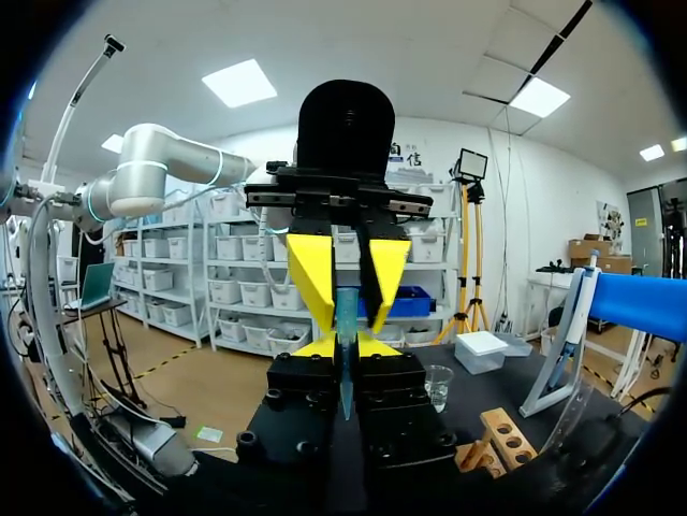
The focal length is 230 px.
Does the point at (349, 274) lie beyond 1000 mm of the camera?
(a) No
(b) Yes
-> (b)
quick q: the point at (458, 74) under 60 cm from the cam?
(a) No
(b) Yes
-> (a)
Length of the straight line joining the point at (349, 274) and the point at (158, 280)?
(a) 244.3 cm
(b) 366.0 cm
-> (a)
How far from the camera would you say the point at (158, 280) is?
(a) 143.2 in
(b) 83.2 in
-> (b)
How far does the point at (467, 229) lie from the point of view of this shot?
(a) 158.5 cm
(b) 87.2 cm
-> (a)
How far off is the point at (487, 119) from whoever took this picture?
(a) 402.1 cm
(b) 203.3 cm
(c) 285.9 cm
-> (b)
